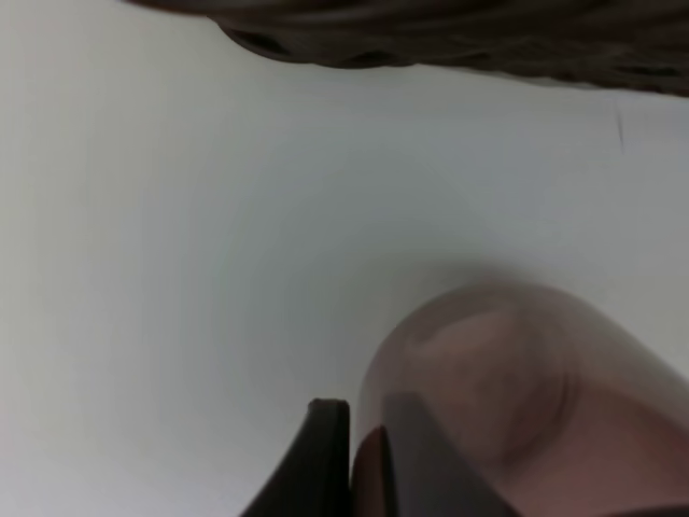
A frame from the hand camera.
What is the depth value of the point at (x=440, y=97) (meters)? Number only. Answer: 0.163
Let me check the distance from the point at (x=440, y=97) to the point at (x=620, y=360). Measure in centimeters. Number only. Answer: 8.0
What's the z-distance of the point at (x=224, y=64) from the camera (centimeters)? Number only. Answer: 15.8
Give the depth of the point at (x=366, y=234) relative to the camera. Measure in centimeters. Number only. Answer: 16.2
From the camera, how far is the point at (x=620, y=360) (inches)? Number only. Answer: 6.6
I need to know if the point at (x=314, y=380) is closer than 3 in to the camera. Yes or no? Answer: no
